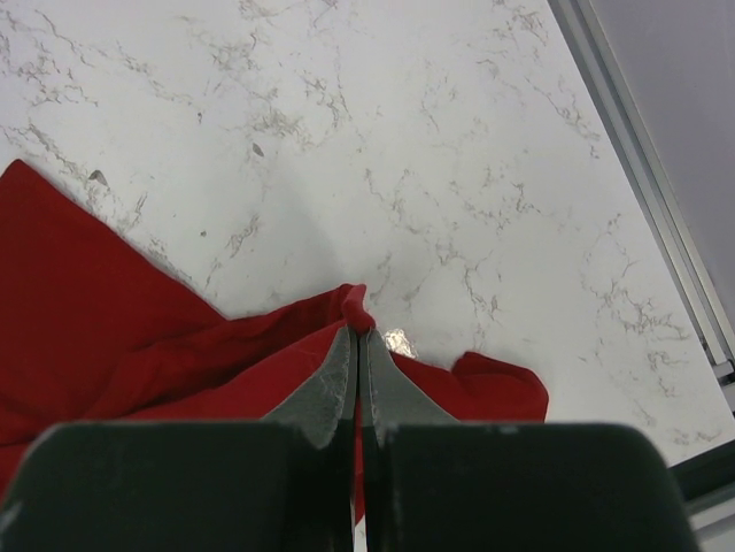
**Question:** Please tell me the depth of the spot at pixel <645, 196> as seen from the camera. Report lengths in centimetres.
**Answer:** approx. 37.9 centimetres

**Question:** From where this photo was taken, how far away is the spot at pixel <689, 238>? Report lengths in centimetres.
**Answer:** approx. 37.8 centimetres

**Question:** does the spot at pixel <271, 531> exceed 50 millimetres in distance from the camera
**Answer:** nope

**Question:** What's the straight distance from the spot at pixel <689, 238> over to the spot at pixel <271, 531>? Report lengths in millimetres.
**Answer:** approx. 449 millimetres

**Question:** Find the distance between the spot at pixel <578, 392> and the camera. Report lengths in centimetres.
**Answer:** approx. 35.6 centimetres

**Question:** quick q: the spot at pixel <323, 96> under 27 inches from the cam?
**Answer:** yep

